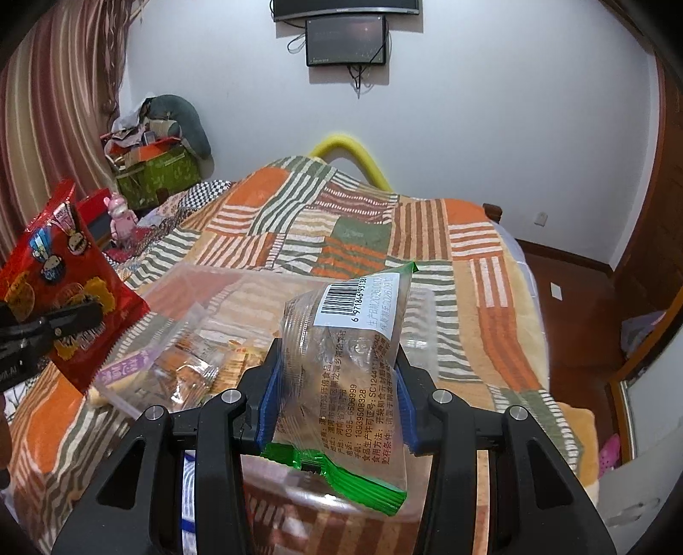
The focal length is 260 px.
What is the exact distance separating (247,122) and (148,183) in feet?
2.23

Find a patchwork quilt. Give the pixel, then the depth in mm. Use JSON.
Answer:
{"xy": [341, 230], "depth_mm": 493}

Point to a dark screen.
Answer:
(345, 38)

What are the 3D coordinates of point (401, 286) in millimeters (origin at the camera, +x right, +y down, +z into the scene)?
(28, 1, 106)

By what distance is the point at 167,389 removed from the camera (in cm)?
16.0

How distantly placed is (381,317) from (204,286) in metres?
0.34

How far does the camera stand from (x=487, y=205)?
72.6 cm

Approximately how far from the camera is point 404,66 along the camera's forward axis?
0.92 m

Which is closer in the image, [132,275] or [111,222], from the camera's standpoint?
[132,275]

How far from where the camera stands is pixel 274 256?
0.46 metres

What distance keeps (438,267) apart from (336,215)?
0.23m

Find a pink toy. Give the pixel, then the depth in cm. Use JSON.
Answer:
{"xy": [121, 217], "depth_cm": 77.0}

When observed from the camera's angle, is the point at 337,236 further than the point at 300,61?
No

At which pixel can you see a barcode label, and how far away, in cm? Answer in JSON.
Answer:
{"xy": [356, 302], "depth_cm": 10.1}

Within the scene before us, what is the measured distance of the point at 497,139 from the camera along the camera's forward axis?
1.02 metres

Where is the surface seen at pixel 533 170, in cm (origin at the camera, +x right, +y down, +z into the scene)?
(110.5, -62.6, 104.2)

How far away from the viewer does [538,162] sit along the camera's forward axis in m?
1.00

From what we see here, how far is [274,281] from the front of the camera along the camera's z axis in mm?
382

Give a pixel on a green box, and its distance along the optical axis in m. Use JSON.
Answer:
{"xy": [157, 170], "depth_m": 1.157}

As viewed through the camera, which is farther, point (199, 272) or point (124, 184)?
point (124, 184)

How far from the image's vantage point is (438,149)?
1167 mm

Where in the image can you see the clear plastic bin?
[205, 299]

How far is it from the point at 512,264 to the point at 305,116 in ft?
4.21
